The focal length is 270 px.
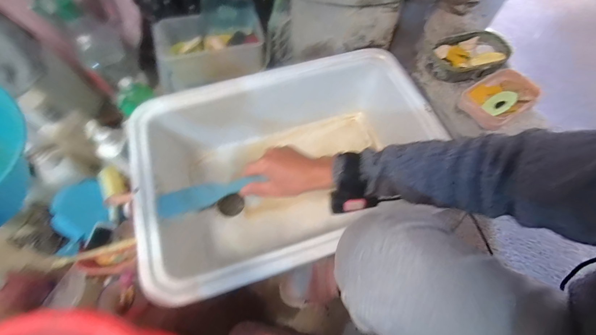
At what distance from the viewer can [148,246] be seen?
0.431m

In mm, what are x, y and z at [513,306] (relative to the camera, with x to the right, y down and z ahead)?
(188, 122, 234)

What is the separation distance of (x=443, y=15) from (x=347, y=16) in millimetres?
188

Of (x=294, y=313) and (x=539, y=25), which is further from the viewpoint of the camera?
(x=539, y=25)

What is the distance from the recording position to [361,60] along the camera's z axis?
63.1 centimetres

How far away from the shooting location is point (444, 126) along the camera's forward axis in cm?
54.4

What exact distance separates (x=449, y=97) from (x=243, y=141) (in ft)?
1.580

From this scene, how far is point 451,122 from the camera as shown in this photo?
529mm

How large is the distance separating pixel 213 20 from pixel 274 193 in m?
0.544

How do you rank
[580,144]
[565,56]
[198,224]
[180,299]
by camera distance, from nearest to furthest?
1. [580,144]
2. [180,299]
3. [198,224]
4. [565,56]

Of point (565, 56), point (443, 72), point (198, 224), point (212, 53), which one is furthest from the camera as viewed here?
point (565, 56)

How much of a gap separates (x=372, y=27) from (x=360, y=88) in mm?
145

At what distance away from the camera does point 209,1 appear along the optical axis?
65.0cm

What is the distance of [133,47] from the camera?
782 mm

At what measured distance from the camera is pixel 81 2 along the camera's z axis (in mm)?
639

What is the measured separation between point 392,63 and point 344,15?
158mm

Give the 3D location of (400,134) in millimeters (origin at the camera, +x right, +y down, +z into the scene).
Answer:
(236, -75, 618)

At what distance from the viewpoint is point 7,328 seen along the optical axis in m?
0.296

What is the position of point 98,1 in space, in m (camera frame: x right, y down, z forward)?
(-0.494, -0.411, 0.663)

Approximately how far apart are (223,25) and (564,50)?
4.034ft

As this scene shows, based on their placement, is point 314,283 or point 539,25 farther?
point 539,25

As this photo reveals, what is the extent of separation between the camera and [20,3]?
1.879 feet
